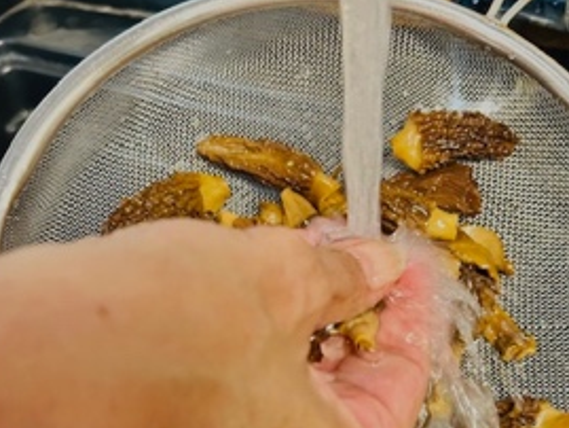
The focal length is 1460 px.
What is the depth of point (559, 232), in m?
0.46
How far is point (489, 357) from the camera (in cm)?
46.2
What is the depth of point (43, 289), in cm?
29.1
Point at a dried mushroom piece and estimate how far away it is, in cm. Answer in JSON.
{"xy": [276, 168], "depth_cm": 47.0}
